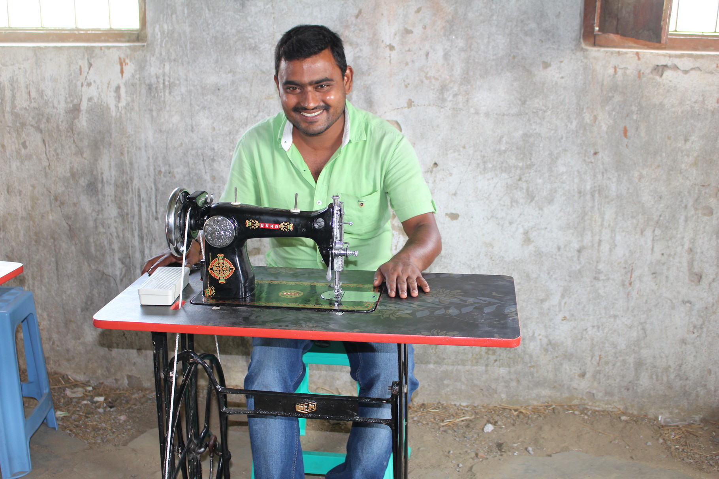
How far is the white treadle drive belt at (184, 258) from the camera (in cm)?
185.0
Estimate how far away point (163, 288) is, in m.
1.81
